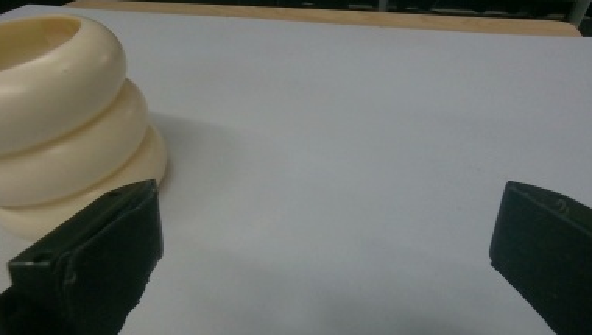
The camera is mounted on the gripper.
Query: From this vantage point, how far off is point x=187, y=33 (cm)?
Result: About 41.3 cm
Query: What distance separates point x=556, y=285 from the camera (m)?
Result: About 0.071 m
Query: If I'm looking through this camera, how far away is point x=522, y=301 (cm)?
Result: About 14.8 cm
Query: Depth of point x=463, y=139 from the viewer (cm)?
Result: About 23.1 cm
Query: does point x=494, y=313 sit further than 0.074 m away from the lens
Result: Yes
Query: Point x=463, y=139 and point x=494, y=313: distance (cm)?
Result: About 12.1 cm
